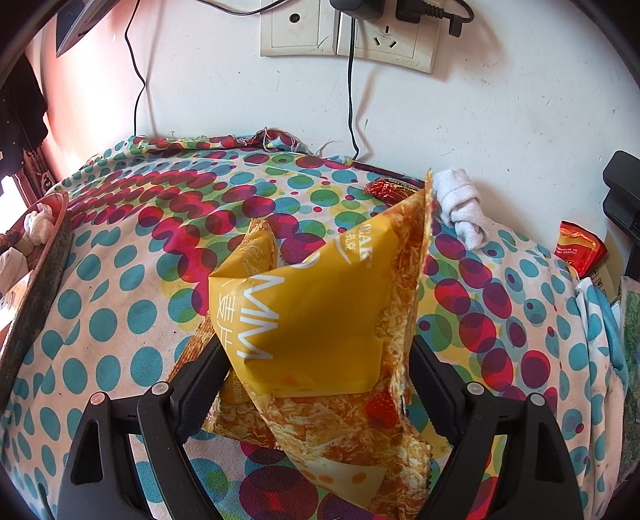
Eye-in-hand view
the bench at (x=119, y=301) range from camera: 5.4 inches
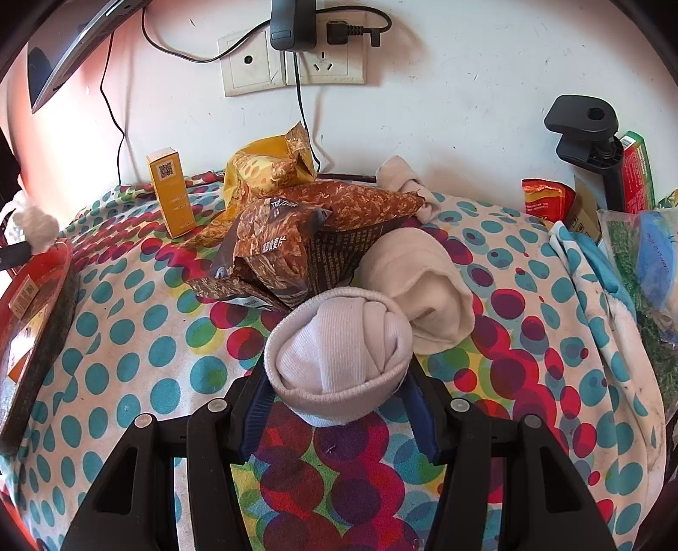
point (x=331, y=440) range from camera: 4.5 inches
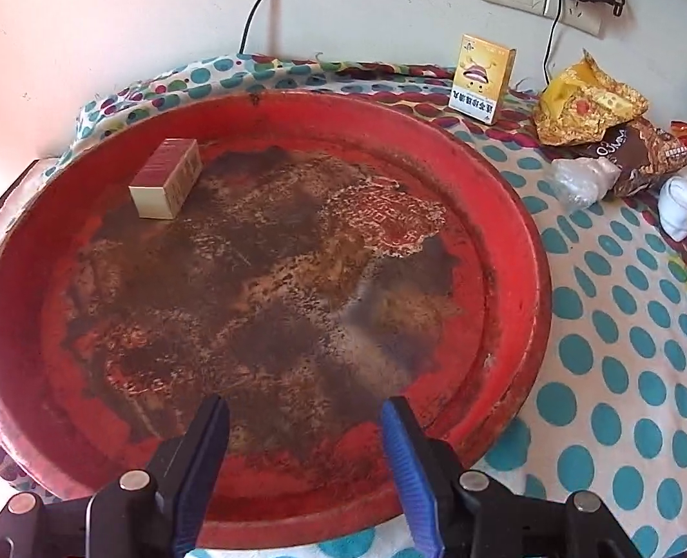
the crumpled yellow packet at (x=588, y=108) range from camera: 12.3 inches
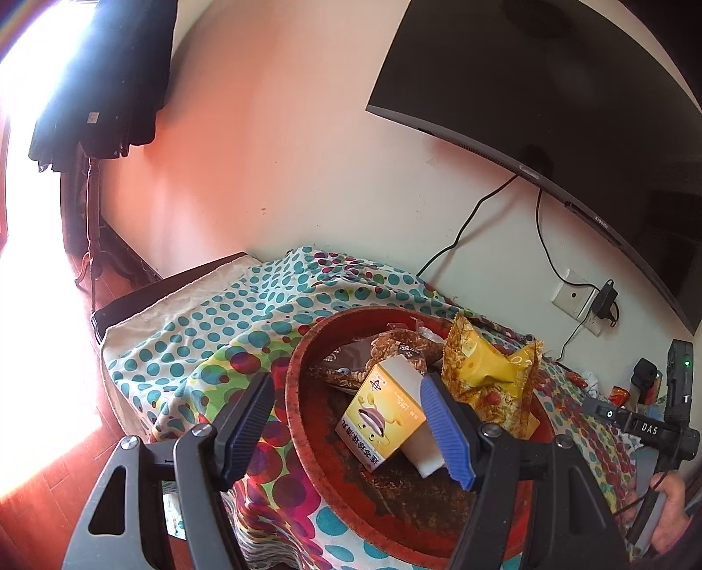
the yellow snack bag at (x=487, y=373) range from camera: 8.0 inches
